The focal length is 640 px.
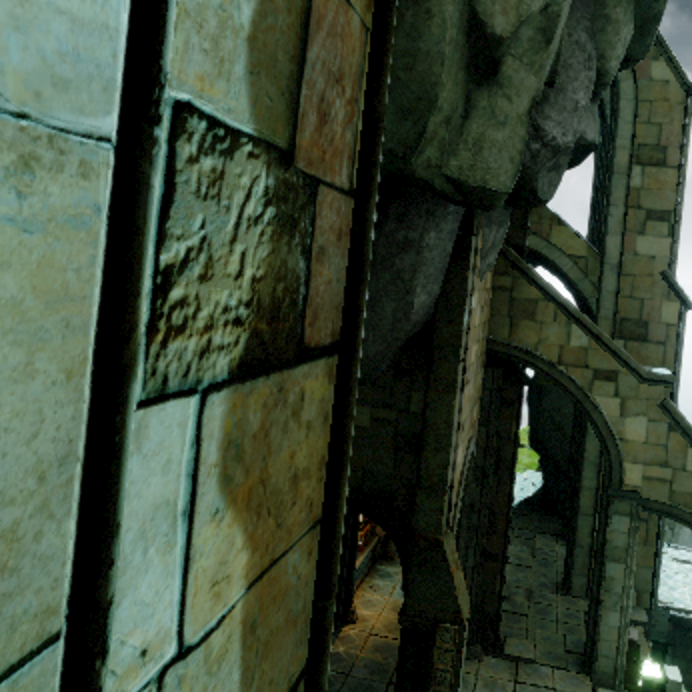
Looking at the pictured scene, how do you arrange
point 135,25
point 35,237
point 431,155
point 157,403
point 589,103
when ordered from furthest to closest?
point 589,103 > point 431,155 > point 157,403 > point 135,25 > point 35,237

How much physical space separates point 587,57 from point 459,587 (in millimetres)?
10578

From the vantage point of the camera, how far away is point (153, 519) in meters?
1.61

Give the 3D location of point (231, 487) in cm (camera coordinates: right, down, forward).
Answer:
(-31, 39, 195)

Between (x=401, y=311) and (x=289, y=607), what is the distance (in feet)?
29.9

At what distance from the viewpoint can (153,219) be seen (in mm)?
1300

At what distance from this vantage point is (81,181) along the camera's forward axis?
3.61ft

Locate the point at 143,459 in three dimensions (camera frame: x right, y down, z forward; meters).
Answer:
(-0.42, 0.23, 1.53)

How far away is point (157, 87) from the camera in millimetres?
1244

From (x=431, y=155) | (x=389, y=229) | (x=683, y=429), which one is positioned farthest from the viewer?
(x=683, y=429)

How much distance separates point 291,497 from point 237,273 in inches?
37.8

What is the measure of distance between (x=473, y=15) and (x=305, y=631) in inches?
372

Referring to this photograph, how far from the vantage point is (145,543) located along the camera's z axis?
1594mm

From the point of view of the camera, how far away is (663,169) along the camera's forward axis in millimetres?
17587

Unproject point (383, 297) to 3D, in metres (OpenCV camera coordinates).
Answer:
(0.72, -0.92, 11.39)

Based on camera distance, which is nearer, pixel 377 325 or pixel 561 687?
pixel 377 325

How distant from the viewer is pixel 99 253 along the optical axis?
3.83ft

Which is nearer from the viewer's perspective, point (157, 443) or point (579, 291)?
point (157, 443)

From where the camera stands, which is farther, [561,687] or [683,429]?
[561,687]

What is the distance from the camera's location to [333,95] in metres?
2.24

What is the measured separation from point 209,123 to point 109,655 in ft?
3.73

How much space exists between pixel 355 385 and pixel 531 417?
986 inches

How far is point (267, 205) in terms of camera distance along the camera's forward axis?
189 centimetres
